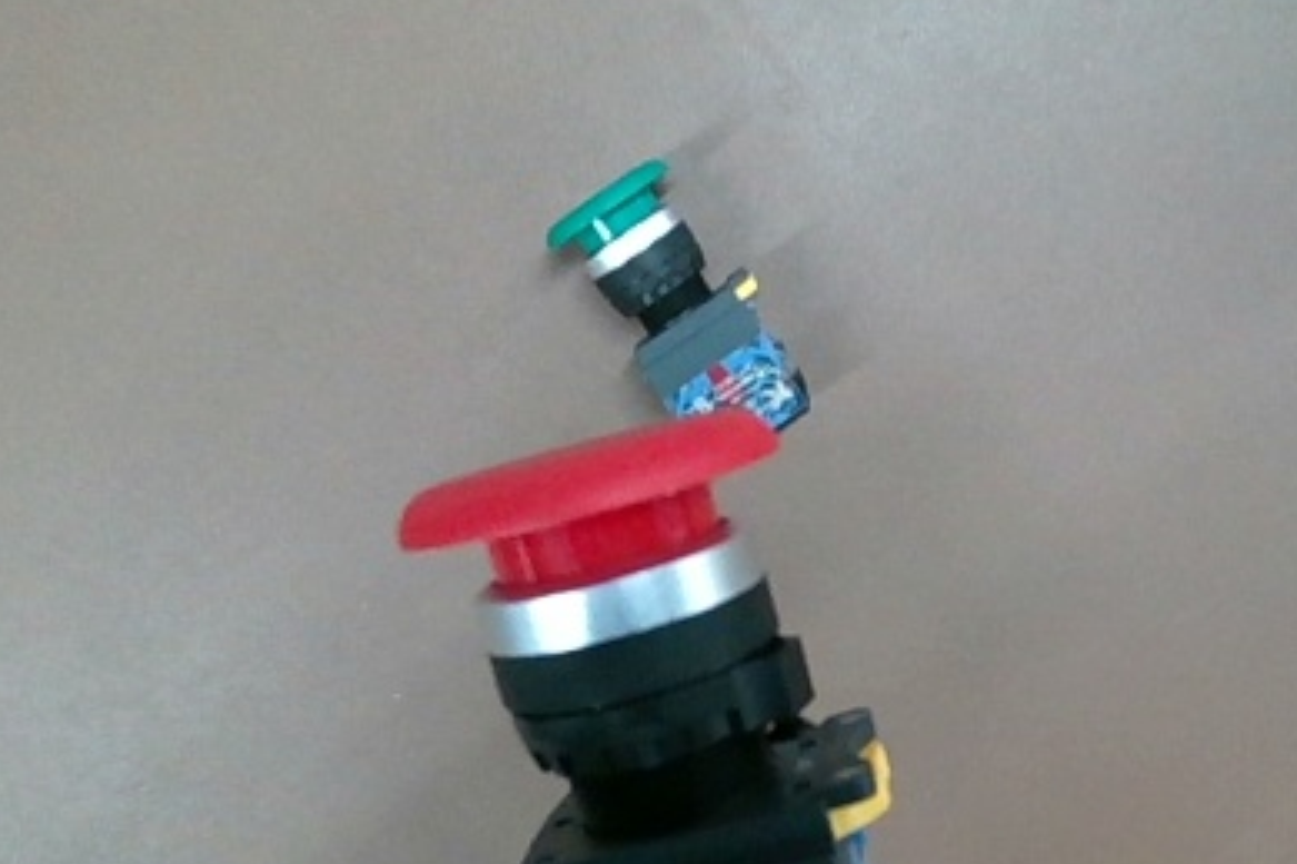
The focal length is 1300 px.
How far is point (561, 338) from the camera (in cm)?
36.7
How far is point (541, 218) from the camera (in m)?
0.358
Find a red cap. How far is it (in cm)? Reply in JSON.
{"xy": [595, 512], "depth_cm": 12.2}
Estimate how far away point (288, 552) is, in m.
0.379
